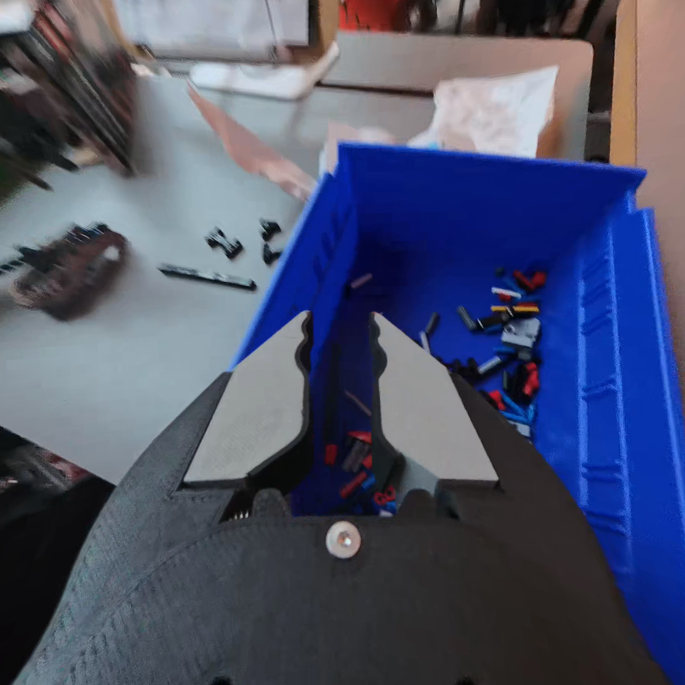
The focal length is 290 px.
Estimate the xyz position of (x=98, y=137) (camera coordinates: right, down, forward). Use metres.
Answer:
(-0.319, -0.268, 0.376)

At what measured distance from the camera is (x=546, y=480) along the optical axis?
0.209ft

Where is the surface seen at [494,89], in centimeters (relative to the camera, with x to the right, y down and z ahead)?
(20.6, -34.4, 39.0)

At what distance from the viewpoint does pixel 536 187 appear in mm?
212

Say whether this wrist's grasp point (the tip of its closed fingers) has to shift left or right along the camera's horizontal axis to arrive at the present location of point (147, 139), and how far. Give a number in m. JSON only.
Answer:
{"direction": "left", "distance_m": 0.302}

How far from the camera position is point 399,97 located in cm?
42.2

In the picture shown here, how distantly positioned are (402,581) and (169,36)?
0.621m

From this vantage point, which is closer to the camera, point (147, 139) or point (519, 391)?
point (519, 391)

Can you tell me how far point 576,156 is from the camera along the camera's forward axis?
1.092 ft

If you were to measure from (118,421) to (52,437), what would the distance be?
0.062 metres

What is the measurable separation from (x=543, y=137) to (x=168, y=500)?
49.7cm

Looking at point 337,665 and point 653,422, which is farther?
point 653,422

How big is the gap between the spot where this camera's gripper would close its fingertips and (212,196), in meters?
0.332

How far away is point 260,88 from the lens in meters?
0.463

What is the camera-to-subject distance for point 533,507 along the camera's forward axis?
0.193 feet

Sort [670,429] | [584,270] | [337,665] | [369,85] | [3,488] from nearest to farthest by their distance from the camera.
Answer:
[337,665]
[670,429]
[584,270]
[3,488]
[369,85]

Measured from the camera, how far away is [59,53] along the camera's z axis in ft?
1.122

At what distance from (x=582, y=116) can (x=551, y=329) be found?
32.7cm

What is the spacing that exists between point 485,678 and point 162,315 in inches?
13.78

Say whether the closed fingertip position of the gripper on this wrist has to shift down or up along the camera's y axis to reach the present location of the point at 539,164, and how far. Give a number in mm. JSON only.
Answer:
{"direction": "up", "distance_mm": 109}

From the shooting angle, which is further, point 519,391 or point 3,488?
point 3,488

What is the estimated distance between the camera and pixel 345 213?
0.259 metres

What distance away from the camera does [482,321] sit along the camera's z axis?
0.831 ft

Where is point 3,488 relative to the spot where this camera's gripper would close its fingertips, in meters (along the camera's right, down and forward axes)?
(-0.327, 0.155, 0.124)

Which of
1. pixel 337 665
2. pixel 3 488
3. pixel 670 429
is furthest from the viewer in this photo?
pixel 3 488

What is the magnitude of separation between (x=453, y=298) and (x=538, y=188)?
103mm

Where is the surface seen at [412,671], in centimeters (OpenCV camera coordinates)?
(0.9, 4.3, 3.7)
